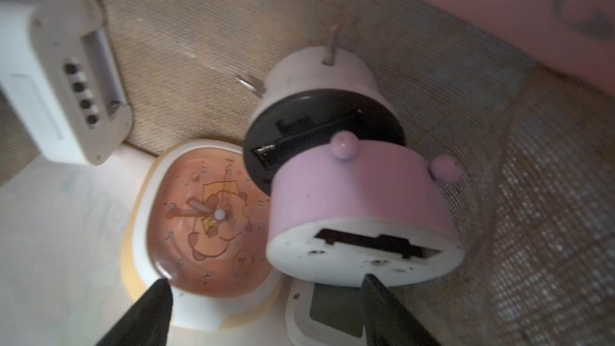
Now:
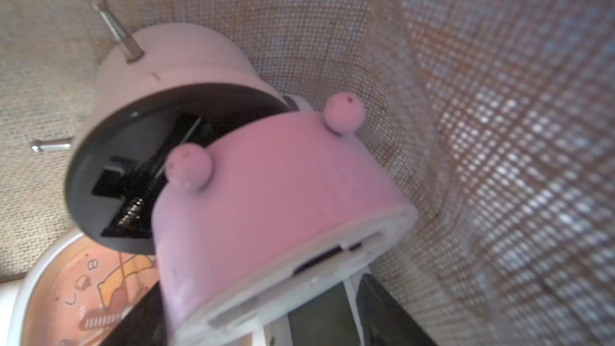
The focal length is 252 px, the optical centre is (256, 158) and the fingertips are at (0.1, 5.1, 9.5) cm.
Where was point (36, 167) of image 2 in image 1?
[201, 86]
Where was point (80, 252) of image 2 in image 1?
[200, 157]
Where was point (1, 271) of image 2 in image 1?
[131, 138]
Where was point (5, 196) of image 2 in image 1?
[171, 92]
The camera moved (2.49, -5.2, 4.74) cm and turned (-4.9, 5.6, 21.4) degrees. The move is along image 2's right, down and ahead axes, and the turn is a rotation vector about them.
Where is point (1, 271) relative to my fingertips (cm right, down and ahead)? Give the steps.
Match in image 1: (131, 138)
Lens distortion: small, but non-square pixels can throw off triangulation
Estimated depth ≈ 15.1 cm
Right of the camera ≈ -15.4 cm
Down from the camera ≈ 6.3 cm
Offset = (right, down, depth) − fingertips = (-15.4, 6.3, 15.1) − (0.1, 5.1, 9.5) = (-15.5, 1.2, 5.6) cm
Between the fingers? no
